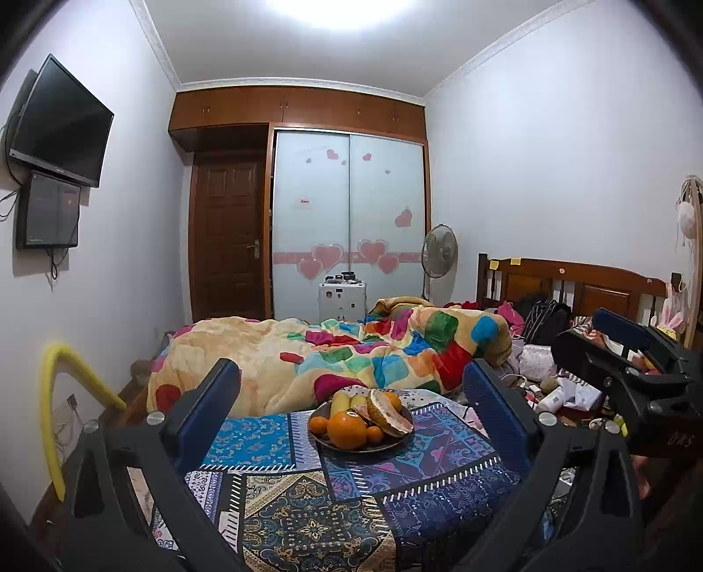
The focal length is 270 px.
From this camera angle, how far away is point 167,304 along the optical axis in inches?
82.80

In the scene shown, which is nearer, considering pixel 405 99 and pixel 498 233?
pixel 498 233

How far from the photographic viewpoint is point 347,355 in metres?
0.93

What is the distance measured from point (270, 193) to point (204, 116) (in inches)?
41.29

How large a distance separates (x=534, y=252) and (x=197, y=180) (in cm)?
317.5

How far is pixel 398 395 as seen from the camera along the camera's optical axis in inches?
23.27

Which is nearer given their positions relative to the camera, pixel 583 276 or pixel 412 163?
pixel 583 276

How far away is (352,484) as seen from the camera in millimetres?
311

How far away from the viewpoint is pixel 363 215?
2400 millimetres

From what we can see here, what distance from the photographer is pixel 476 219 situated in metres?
1.91

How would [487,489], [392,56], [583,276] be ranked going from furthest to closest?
1. [392,56]
2. [583,276]
3. [487,489]

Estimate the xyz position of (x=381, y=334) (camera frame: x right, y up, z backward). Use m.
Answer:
(0.144, -0.253, -1.331)

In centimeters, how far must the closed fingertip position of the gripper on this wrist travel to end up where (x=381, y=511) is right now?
28.5

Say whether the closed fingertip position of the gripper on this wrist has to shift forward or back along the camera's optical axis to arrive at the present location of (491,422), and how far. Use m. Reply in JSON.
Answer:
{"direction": "back", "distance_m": 0.044}

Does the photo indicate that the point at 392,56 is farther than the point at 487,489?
Yes

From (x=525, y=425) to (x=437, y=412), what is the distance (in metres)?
0.49

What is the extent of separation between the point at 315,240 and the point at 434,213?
3.855ft

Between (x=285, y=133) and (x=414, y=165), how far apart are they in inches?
50.39

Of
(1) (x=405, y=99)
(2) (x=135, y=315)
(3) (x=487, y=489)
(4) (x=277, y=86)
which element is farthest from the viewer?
(1) (x=405, y=99)

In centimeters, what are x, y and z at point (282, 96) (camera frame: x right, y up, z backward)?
(-65.3, 174.3, -201.7)

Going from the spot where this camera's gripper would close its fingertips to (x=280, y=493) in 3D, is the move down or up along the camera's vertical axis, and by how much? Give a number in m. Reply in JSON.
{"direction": "down", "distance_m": 0.259}

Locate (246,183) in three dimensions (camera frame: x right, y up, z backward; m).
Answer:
(-1.138, 1.083, -2.614)

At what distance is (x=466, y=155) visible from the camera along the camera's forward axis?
1.90m

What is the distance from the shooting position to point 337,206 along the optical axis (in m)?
2.34

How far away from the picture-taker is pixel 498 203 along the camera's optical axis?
1.65m

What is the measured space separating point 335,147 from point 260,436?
7.874 ft

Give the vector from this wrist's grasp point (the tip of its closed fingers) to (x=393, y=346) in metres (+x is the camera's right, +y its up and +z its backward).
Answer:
(0.153, -0.199, -0.851)
